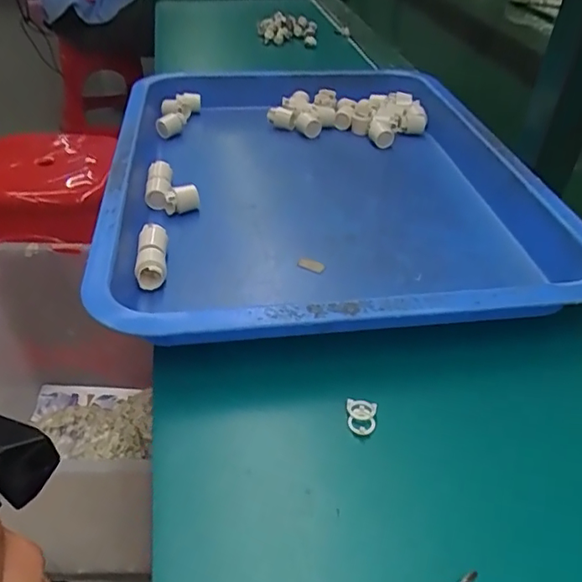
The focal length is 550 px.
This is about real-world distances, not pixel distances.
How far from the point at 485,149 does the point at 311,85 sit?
23.4 cm

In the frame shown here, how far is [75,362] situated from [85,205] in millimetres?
301

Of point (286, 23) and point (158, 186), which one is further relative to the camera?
point (286, 23)

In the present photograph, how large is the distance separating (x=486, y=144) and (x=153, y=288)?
324 millimetres

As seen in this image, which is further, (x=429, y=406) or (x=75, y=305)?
(x=75, y=305)

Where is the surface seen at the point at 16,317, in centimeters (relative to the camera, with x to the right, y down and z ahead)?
(-50.8, 4.9, 101.4)

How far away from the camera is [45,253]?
102.7 cm

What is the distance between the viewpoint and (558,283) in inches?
13.26

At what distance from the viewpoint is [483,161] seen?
51.0cm

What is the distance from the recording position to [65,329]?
1.040 metres

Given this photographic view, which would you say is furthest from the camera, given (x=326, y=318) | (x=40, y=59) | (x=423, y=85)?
(x=40, y=59)

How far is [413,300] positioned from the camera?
0.320 m

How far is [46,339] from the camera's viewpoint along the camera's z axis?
102.6 centimetres

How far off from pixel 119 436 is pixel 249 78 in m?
0.692

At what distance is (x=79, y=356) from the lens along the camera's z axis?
41.09 inches

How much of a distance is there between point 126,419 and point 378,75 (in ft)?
2.618

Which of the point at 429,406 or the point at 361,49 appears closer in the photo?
the point at 429,406

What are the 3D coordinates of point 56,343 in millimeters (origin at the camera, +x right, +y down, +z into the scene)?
(-441, 99, 1033)

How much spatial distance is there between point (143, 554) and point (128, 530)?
0.112ft

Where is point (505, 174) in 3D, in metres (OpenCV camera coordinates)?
(0.193, -0.105, 0.495)

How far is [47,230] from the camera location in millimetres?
1077

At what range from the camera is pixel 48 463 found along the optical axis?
0.863 feet

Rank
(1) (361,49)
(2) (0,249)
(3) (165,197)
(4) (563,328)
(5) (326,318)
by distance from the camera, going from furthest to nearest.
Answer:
1. (2) (0,249)
2. (1) (361,49)
3. (3) (165,197)
4. (4) (563,328)
5. (5) (326,318)
